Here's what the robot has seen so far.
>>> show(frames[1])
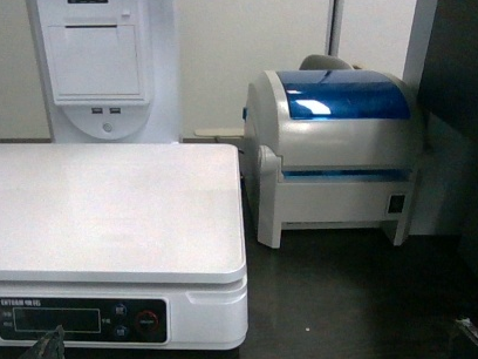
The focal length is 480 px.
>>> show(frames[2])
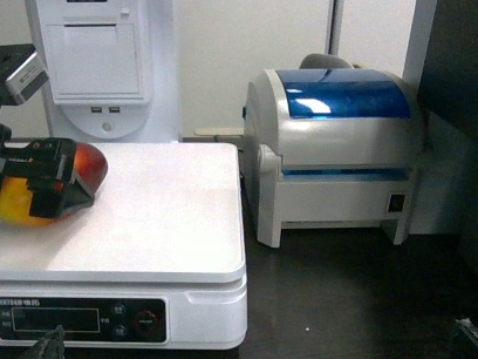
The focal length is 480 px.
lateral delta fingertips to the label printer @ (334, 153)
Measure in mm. 113 millimeters to the right
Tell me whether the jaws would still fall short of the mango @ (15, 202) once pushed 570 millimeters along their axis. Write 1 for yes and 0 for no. 0
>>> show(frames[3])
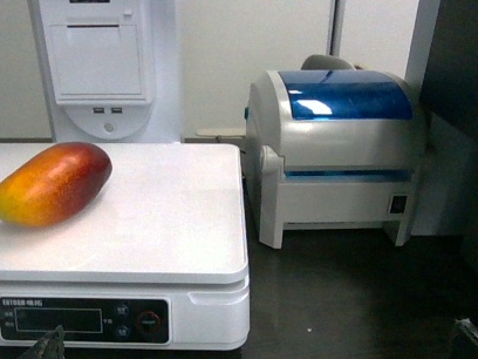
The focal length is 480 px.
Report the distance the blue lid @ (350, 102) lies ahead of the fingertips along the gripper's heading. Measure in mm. roughly 415 millimeters
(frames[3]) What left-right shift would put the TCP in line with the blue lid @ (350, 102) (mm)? 130 millimeters to the right
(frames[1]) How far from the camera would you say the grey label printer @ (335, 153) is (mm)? roughly 486 millimeters
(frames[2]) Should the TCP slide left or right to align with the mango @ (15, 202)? left
